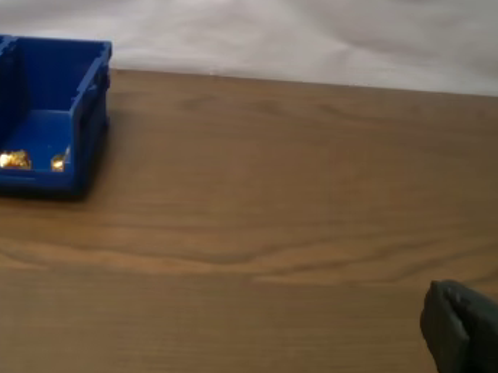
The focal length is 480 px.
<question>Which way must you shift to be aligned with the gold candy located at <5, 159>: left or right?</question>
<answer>Left, judging by the image.</answer>
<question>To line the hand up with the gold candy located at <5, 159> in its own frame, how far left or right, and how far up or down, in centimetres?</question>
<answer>The gripper should go 16.8 cm left and 12.3 cm down.</answer>
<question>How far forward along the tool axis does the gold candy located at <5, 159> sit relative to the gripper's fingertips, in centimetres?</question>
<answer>24.9 cm ahead.</answer>
